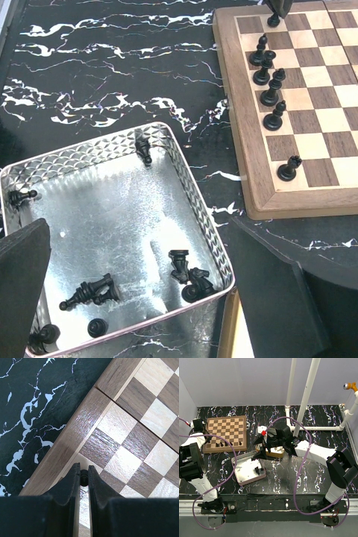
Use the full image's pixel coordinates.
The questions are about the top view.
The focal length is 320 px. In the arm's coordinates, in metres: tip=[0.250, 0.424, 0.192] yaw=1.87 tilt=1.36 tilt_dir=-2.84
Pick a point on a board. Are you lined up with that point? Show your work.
Board: at (341, 197)
Going straight down, the gripper lands at: (142, 287)
Offset right in the picture: about 0.190 m
Offset up in the picture: about 0.073 m
Picture right, in the arm's axes = (cos(yaw), sin(yaw)) = (cos(1.87), sin(1.87)) = (-0.295, 0.956)
Picture up, in the arm's axes = (-sin(yaw), cos(yaw)) = (-0.956, -0.295)
Move = offset right * picture right + offset up * picture up = 0.190 * (-0.295, 0.956) + 0.073 * (-0.956, -0.295) = (-0.126, 0.160) m
Target = tip + move = (0.250, 0.424) + (-0.126, 0.160) = (0.124, 0.584) m
Length of the move = sqrt((-0.126)^2 + 0.160^2) = 0.204 m
Lined up (within 0.02 m)? 0.204 >= 0.02, so no
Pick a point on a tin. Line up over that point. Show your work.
Tin: at (125, 216)
Going straight down, the gripper lands at: (142, 287)
Offset right in the picture: about -0.016 m
Offset up in the picture: about 0.069 m
Picture right, in the arm's axes = (cos(yaw), sin(yaw)) = (cos(1.87), sin(1.87)) = (-0.295, 0.956)
Picture up, in the arm's axes = (-sin(yaw), cos(yaw)) = (-0.956, -0.295)
Move = offset right * picture right + offset up * picture up = -0.016 * (-0.295, 0.956) + 0.069 * (-0.956, -0.295) = (-0.061, -0.036) m
Target = tip + move = (0.250, 0.424) + (-0.061, -0.036) = (0.189, 0.388) m
Length of the move = sqrt((-0.061)^2 + (-0.036)^2) = 0.071 m
Lined up already (within 0.02 m)? 0.071 >= 0.02, so no
